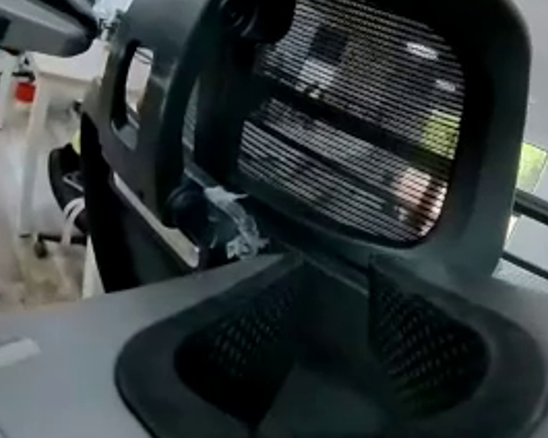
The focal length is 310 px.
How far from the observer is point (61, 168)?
3.773 feet

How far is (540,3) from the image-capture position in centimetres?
249.6

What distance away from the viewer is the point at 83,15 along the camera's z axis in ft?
0.625

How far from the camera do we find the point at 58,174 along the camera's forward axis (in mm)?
1132

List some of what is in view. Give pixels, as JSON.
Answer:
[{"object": "backrest", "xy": [354, 110]}]

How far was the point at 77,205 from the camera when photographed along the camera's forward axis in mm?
1021
